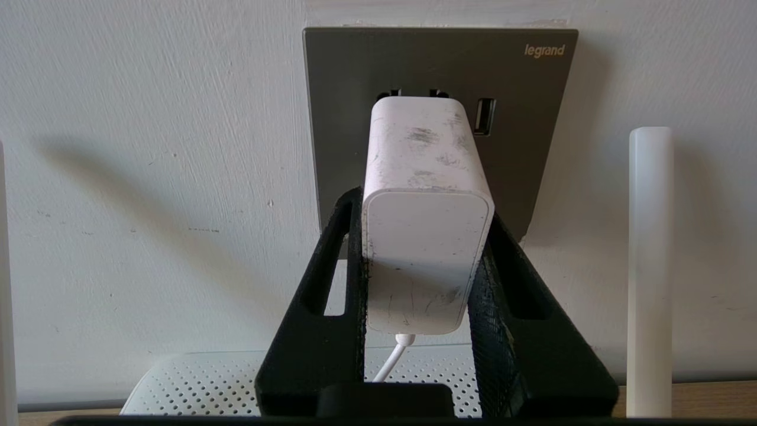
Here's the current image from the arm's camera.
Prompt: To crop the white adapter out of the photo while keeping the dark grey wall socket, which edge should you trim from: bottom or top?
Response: Bottom.

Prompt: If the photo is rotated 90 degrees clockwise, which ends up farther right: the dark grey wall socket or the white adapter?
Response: The dark grey wall socket.

